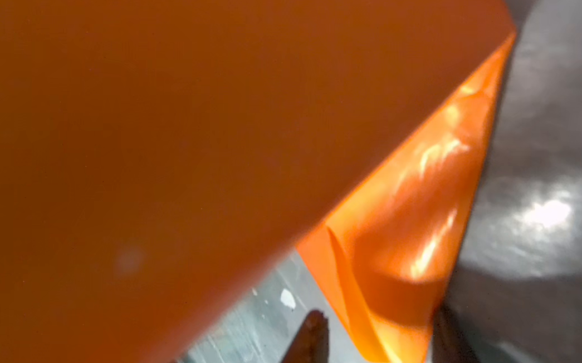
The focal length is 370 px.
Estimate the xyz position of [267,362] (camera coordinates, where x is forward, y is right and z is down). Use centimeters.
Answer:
(21.6, -0.9, 8.5)

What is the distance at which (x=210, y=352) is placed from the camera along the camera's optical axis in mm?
322

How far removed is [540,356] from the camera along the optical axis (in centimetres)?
7.1

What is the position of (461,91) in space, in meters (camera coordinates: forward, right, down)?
(0.060, 0.030, -0.015)

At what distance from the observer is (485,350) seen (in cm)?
8.2

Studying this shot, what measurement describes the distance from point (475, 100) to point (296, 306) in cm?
12.1

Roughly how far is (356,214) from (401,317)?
2.8 cm

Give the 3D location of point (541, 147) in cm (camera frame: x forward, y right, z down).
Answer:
(5.4, 4.1, -0.5)

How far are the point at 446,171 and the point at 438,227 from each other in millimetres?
13

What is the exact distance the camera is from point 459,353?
7.6cm

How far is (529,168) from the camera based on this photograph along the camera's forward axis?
57mm

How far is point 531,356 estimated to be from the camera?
0.238 ft

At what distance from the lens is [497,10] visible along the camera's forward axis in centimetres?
5.1

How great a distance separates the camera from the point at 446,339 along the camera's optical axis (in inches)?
3.14

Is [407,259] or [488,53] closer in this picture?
[488,53]

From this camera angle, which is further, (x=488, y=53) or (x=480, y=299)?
(x=480, y=299)

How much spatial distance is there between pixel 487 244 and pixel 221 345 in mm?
246

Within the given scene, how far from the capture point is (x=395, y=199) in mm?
85

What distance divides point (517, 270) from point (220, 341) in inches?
9.56

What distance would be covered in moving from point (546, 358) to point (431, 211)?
1.32 inches
